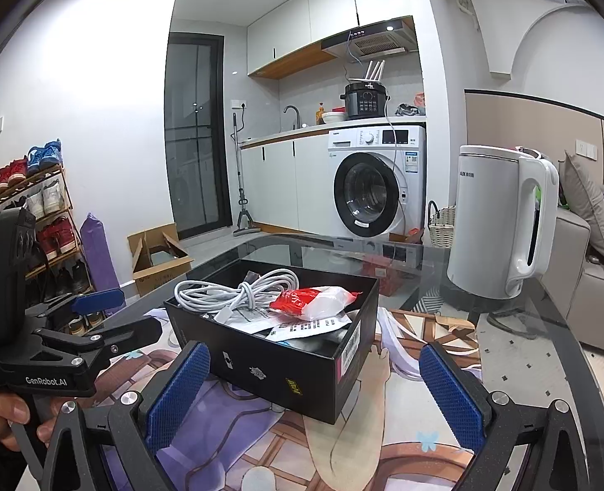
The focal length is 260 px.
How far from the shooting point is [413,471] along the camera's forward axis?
10.8 centimetres

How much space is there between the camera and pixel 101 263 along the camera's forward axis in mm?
980

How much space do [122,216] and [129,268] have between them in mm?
325

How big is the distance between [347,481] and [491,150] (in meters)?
0.400

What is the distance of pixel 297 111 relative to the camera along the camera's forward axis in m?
2.346

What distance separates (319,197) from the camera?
5.991 ft

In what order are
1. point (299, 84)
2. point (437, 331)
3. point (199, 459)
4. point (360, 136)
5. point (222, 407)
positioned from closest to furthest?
point (199, 459)
point (222, 407)
point (437, 331)
point (360, 136)
point (299, 84)

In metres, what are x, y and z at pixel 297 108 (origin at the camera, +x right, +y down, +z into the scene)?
(-0.062, -1.423, 2.386)

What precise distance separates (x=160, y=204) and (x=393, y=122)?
1.452m

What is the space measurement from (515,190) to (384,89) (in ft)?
4.805

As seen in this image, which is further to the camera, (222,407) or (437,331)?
(437,331)

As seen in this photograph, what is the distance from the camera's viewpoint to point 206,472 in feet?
0.386

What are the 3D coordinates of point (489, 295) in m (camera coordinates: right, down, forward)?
(0.285, 0.069, 0.308)

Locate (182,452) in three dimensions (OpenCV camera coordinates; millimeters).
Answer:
(-96, 155, 132)

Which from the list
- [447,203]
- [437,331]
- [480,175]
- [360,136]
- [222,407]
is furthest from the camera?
[360,136]

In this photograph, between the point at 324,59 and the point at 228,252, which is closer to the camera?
the point at 228,252

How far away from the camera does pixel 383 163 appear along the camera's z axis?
1216mm

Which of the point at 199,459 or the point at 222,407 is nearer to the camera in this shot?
the point at 199,459

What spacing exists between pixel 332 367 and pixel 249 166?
2.427 m

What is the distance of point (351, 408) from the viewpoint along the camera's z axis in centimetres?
17.4

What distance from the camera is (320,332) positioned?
0.575 ft

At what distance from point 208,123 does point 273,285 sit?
242.9cm

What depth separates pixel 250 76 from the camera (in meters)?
2.262
